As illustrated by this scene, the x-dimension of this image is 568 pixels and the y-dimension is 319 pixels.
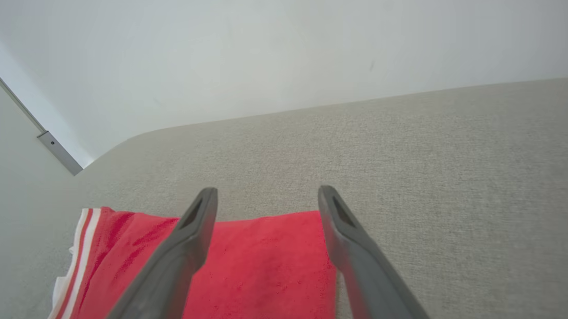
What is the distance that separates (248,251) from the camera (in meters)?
0.162

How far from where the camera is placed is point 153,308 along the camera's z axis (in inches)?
2.24

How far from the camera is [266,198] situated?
0.240m

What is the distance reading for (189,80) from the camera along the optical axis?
2.220 ft

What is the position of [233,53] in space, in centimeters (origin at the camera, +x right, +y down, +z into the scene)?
(-11.4, -23.8, 59.8)

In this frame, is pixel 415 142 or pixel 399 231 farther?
pixel 415 142

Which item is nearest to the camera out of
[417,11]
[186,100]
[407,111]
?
[407,111]

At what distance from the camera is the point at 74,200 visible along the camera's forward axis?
372 mm

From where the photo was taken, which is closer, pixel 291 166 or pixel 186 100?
pixel 291 166

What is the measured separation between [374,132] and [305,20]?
0.332 meters

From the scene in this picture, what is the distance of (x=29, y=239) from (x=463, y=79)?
0.734 m

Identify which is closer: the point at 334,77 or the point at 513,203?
the point at 513,203

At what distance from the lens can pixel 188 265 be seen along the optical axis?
2.99 inches

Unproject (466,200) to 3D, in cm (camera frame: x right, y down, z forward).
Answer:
(12.6, 2.9, 17.4)

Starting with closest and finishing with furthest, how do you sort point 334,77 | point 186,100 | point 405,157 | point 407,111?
point 405,157, point 407,111, point 334,77, point 186,100

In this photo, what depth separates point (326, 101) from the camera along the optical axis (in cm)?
58.2

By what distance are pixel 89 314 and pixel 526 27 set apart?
650 millimetres

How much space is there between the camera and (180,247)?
76mm

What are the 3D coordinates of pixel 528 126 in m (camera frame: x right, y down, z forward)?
(0.212, -0.029, 0.222)

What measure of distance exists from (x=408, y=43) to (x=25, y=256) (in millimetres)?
664

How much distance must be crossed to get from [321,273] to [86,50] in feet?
3.042

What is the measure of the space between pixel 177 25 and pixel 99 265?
22.95 inches

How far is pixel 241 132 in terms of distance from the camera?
0.407 m
